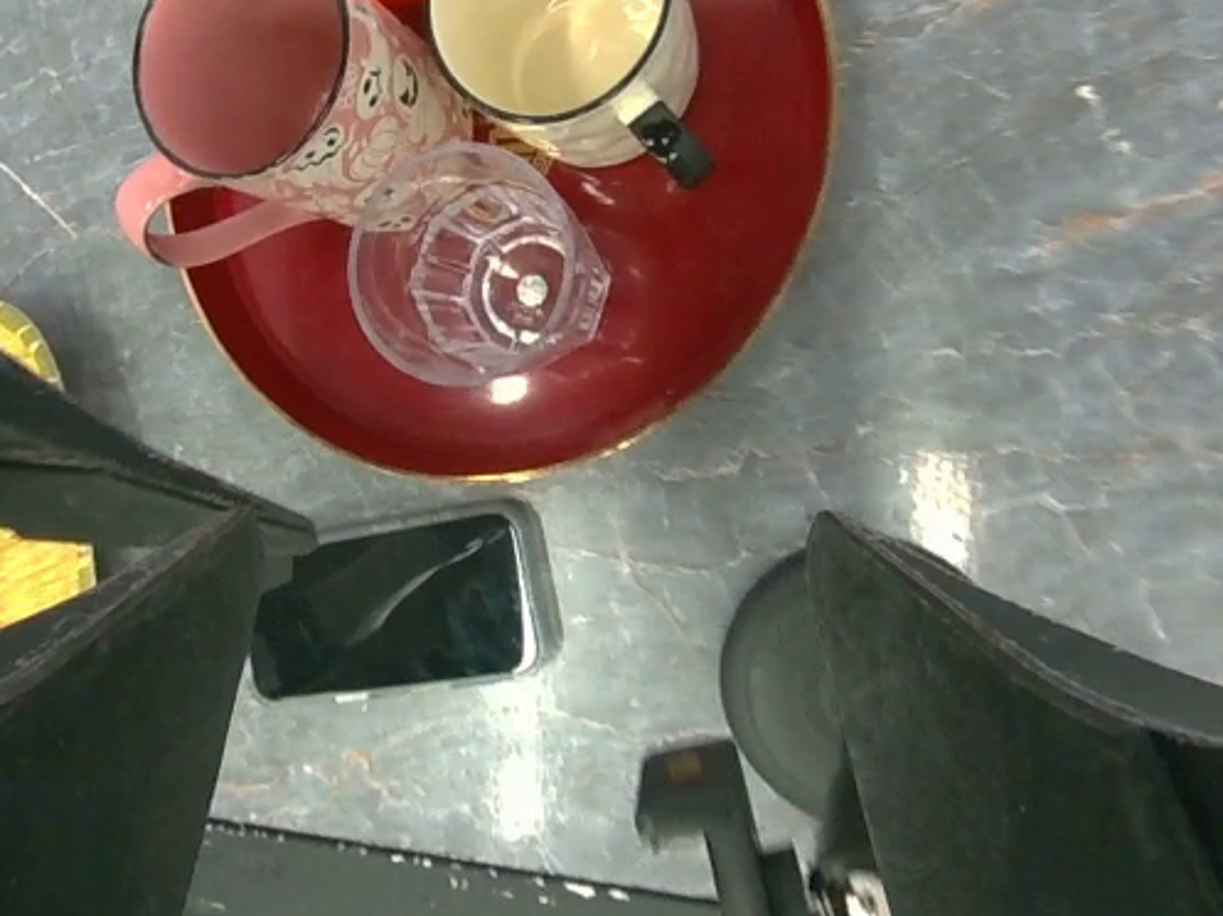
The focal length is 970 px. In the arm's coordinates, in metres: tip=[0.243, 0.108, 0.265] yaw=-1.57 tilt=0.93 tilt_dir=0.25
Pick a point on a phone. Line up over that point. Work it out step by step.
Phone: pixel (431, 599)
Going straight down, the gripper lands at: (737, 455)
Error right in the picture ≈ -0.132 m
Error up in the picture ≈ -0.064 m
Picture right, in the arm's axes = (cos(yaw), sin(yaw)) = (cos(-1.57), sin(-1.57)) = (0.001, -1.000)
Picture up, in the arm's axes = (-sin(yaw), cos(yaw)) = (1.000, 0.001)
Move = error right * picture right + error up * picture up = -0.132 * (0.001, -1.000) + (-0.064) * (1.000, 0.001) = (-0.064, 0.132) m
Goal = tip + move = (0.243, 0.108) + (-0.064, 0.132) = (0.179, 0.240) m
Length of the move = sqrt((-0.064)^2 + 0.132^2) = 0.147 m
Lined up before the move (within 0.02 m)? 0.147 >= 0.02, so no
